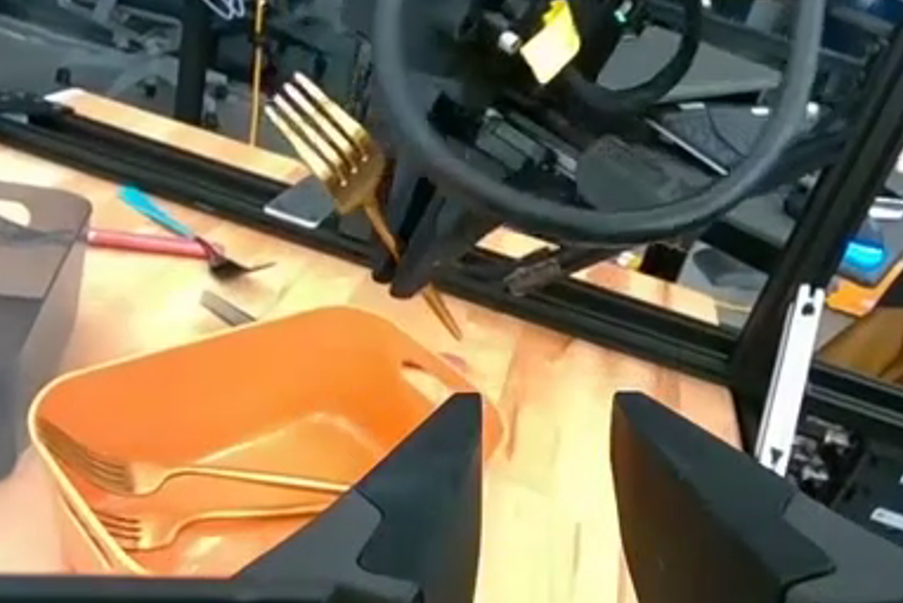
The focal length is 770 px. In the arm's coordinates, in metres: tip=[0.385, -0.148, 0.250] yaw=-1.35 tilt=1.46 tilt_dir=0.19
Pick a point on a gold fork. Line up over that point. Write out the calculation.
Gold fork: at (336, 140)
Going straight down, the gripper lands: below the picture
Offset right in the picture ≈ -0.053 m
Offset up in the picture ≈ 0.170 m
Picture right, in the arm's axes = (cos(yaw), sin(yaw)) = (cos(-1.35), sin(-1.35)) = (0.219, -0.976)
Picture up, in the arm's axes = (-sin(yaw), cos(yaw)) = (0.976, 0.219)
Move = offset right × picture right + offset up × picture up = -0.053 × (0.219, -0.976) + 0.170 × (0.976, 0.219) = (0.154, 0.089) m
Goal = tip + move = (0.385, -0.148) + (0.154, 0.089) = (0.539, -0.059) m
Distance to move = √(0.154² + 0.089²) = 0.178 m
Lined up before moving (within 0.02 m)? 0.178 ≥ 0.02, so no
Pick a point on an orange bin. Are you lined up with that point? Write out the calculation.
Orange bin: at (289, 398)
Going straight down, the gripper lands: below the picture
Offset right in the picture ≈ -0.058 m
Offset up in the picture ≈ 0.292 m
Picture right, in the arm's axes = (cos(yaw), sin(yaw)) = (cos(-1.35), sin(-1.35)) = (0.219, -0.976)
Picture up, in the arm's axes = (-sin(yaw), cos(yaw)) = (0.976, 0.219)
Move = offset right × picture right + offset up × picture up = -0.058 × (0.219, -0.976) + 0.292 × (0.976, 0.219) = (0.272, 0.121) m
Goal = tip + move = (0.385, -0.148) + (0.272, 0.121) = (0.657, -0.027) m
Distance to move = √(0.272² + 0.121²) = 0.298 m
Lined up (within 0.02 m)? 0.298 ≥ 0.02, so no
